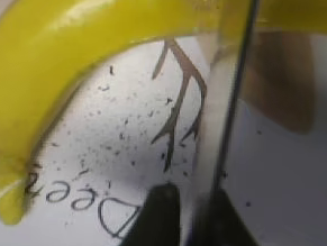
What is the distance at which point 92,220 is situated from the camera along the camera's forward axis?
208 millimetres

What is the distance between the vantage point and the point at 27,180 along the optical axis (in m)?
0.21

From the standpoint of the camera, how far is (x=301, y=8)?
16.1 cm

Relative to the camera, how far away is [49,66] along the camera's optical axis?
0.17 metres

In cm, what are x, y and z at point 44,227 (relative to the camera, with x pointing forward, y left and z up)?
(21.1, 4.4, -3.9)

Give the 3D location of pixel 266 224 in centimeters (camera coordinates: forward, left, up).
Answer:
(20.1, -3.7, -3.6)

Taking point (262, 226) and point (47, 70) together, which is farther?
point (262, 226)

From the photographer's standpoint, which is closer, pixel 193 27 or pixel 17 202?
pixel 193 27

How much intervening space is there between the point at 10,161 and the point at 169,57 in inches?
2.52

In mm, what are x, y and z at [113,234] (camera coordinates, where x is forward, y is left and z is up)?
(208, 19, -41)

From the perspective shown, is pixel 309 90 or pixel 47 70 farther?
pixel 309 90

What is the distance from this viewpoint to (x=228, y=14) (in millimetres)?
163

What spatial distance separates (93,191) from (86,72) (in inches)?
2.05

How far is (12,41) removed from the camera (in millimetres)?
169

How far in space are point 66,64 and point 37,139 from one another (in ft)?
0.10

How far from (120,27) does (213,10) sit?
1.12 inches

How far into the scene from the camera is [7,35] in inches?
6.65

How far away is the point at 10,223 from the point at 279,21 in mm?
119

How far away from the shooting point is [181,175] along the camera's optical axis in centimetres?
20.2

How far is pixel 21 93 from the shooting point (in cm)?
17.2
